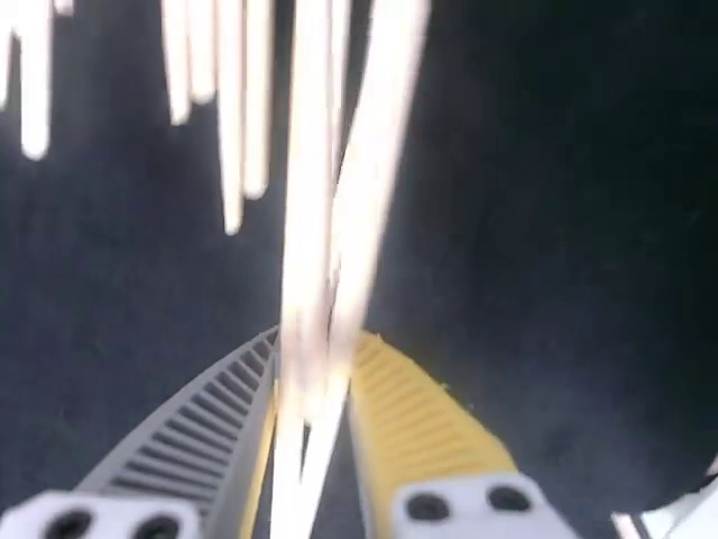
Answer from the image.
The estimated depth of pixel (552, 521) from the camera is 0.072 m.
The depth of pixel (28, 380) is 0.170 m.
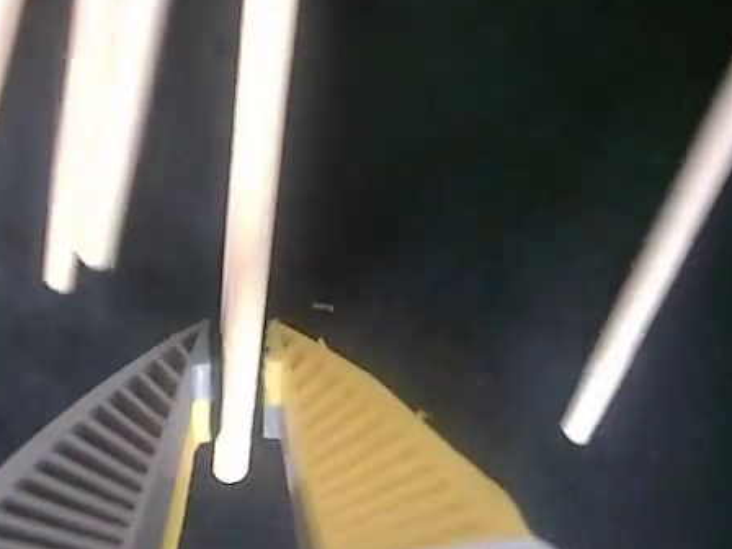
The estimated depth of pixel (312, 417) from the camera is 0.108 m.
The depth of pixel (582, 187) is 0.136 m.
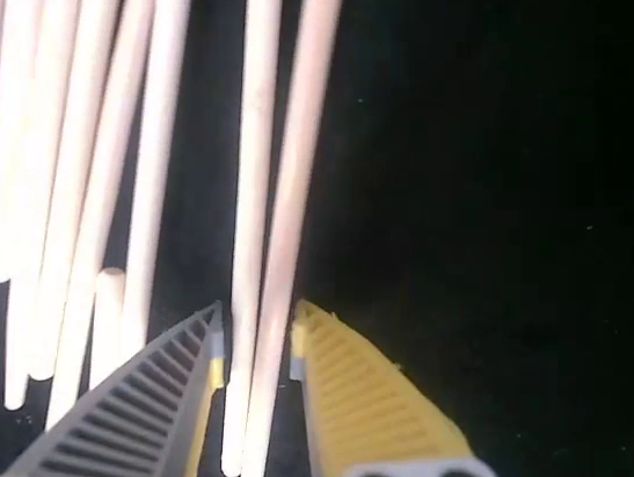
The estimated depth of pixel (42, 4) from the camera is 0.105 m.
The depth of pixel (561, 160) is 0.116 m.
